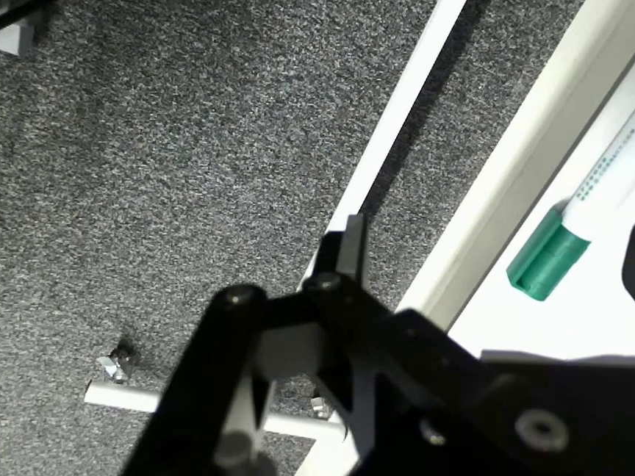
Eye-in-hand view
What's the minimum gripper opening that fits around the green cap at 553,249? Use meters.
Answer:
Around 0.021 meters
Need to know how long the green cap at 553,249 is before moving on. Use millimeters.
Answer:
Around 32 millimeters
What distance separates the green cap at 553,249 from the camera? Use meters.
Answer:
Around 0.210 meters
